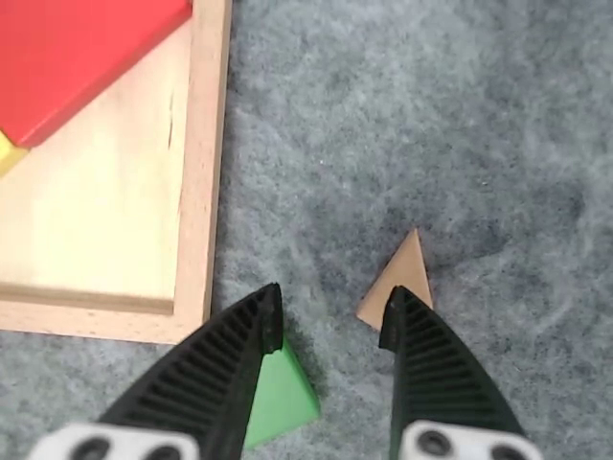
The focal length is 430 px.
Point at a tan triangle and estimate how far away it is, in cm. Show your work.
Pixel: (405, 270)
Edges: (383, 271), (432, 306)
Apparent size = sqrt((432 - 383)**2 + (306 - 271)**2) = 60 px
True size ~ 2.0 cm
Distance = focal length * true size / apparent size = 430 * 2.0 / 60 = 14.3 cm
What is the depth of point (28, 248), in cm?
14.4
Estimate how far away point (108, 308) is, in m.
0.14
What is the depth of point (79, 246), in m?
0.14
